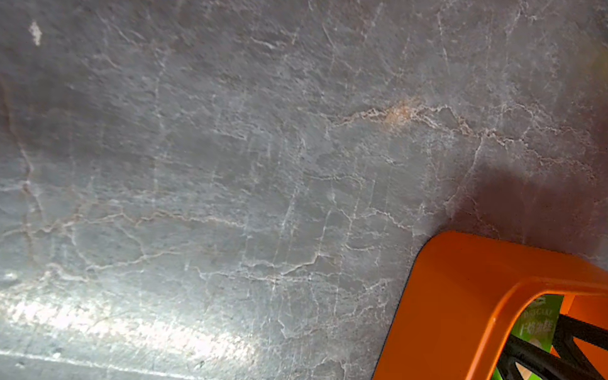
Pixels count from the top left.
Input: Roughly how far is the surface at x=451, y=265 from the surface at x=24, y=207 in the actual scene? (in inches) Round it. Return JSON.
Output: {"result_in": 7}
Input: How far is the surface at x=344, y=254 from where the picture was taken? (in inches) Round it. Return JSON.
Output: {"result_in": 8}
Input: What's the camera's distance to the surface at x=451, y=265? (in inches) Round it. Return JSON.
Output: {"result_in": 9}
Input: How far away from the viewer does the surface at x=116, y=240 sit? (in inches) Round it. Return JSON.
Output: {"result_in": 6}
